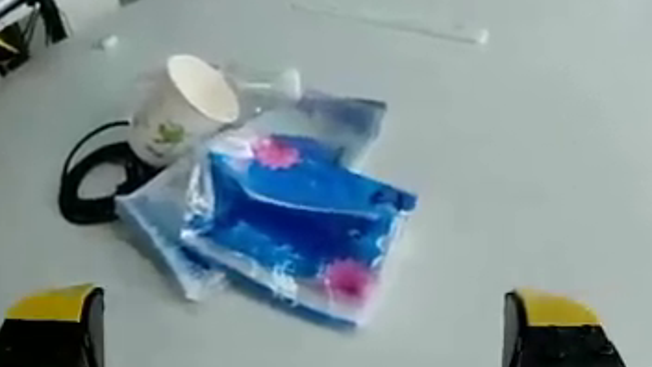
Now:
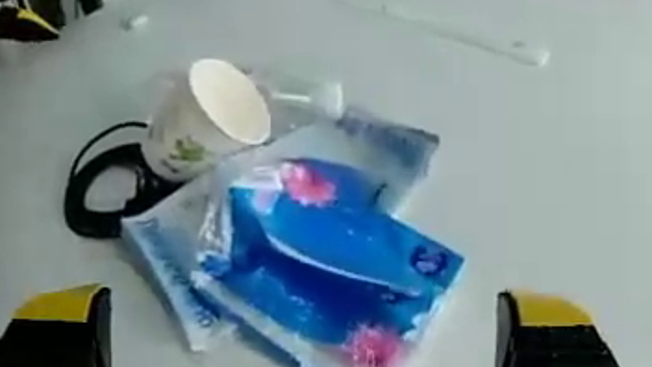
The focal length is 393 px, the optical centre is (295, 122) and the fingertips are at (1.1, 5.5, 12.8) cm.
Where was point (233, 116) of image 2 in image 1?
[207, 99]
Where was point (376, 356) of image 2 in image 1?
[349, 284]
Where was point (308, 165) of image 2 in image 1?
[274, 139]
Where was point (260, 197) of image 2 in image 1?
[235, 161]
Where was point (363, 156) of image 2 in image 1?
[322, 128]
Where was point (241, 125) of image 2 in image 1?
[215, 105]
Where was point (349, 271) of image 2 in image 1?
[318, 207]
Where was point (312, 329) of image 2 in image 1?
[291, 266]
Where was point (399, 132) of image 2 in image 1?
[351, 104]
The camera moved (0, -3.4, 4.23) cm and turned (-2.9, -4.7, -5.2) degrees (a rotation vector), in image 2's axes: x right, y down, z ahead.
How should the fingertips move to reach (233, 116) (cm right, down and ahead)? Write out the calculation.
In image 1: (207, 99)
Lens distortion: small
With the camera's turn undone = (207, 99) rotated by (2.9, 4.7, 5.2) degrees = (243, 73)
Shift in y = 73 - 116 = -43 px
Pixels from centre = 73 - 122 = -49 px
Depth = (focal length * move down - pixels from centre * move ahead) / shift = (393 * (-3.4) - (-49) * 4.23) / (-43) = (-1336.2 - (-207.27)) / (-43) = -1128.93 / (-43) = 26.3 cm
Right of the camera = (x - centre x) * depth / focal length = (233 - 295) * 26.3 / 393 = -4.1 cm
Down from the camera = (y - centre y) * depth / focal length = (116 - 122) * 26.3 / 393 = -0.4 cm
Offset = (right, down, depth) - fingertips = (-4.1, -0.4, 26.3) - (1.1, 5.5, 12.8) = (-5.2, -5.9, 13.5) cm
Between the fingers? no
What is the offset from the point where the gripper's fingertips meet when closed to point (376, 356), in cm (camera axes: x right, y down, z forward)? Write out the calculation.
In image 1: (349, 284)
Lens distortion: too large to triangulate
Depth by eye ≈ 17.3 cm
Right of the camera ≈ 4.2 cm
Down from the camera ≈ 12.1 cm
Offset = (right, down, depth) - fingertips = (4.2, 12.1, 17.3) - (1.1, 5.5, 12.8) = (3.1, 6.6, 4.5) cm
Between the fingers? no
